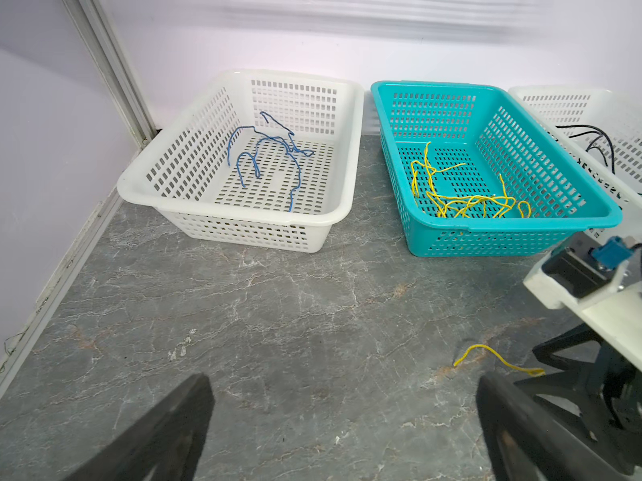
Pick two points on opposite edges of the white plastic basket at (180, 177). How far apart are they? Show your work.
Real span ≈ 26.6 cm
Edges: (150, 143), (356, 169)
Span in the image = √((356 - 150)² + (169 - 143)²) = 208 px
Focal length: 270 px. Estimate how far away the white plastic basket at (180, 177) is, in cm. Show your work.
Depth = focal length · real span / span in the image = 270 · 26.6 / 208 = 34.5 cm
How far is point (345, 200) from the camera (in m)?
0.303
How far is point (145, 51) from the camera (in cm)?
48.9
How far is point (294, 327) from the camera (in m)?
0.320
